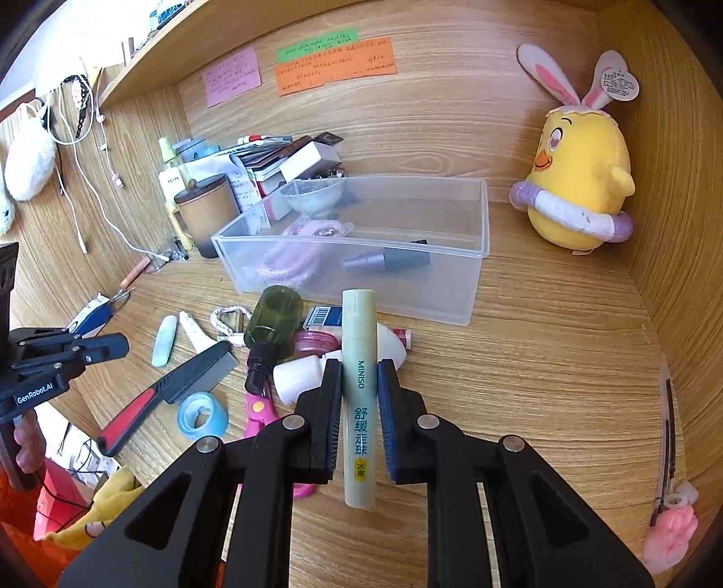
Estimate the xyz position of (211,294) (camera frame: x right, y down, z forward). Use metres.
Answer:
(-0.185, -0.007, 0.322)

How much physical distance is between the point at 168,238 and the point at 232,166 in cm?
26.4

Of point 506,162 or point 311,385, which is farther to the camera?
point 506,162

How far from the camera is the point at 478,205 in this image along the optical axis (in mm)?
287

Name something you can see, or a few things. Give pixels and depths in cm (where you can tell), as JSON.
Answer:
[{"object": "comb", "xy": [199, 376], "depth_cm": 21.2}, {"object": "tabletop", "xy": [520, 385], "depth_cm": 16.6}, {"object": "clear plastic bin", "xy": [479, 253]}, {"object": "yellow plush chick", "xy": [579, 181], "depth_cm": 19.0}, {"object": "pale green roll-on stick", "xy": [359, 326], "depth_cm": 11.6}]

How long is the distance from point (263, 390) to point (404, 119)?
402 millimetres

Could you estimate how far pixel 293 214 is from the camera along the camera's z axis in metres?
0.376

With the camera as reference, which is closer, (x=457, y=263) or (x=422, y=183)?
(x=457, y=263)

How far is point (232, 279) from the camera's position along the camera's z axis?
29.5cm

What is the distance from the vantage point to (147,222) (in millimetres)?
436

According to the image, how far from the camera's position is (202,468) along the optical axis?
0.054 meters

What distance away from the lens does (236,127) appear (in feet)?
1.454

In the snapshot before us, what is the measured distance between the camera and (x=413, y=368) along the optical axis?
0.197 m

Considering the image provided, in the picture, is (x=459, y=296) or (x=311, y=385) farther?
(x=459, y=296)

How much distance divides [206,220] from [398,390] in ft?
1.247

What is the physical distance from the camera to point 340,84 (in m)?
0.342

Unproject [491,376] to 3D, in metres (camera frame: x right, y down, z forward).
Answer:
(0.096, 0.054, 0.177)

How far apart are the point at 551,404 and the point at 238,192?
48.7cm
